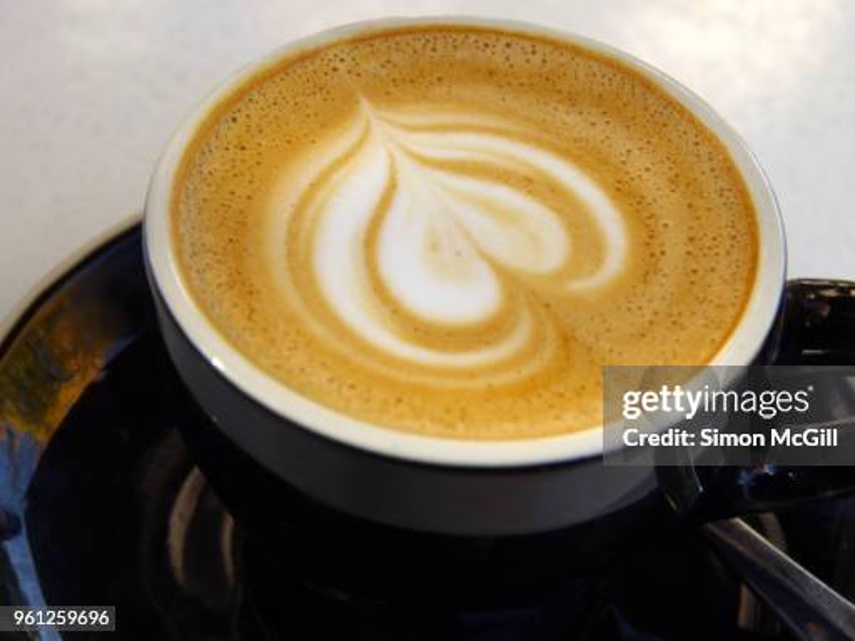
In the real scene, the white cup rim at <419, 443> and the black coffee cup at <505, 479> are separated by 1.3 centimetres, point to point.
From the viewpoint of this photo, the cup handle at <845, 346> is 27.9 centimetres away.
Along its longest axis, the white cup rim measures 8.8 centimetres.
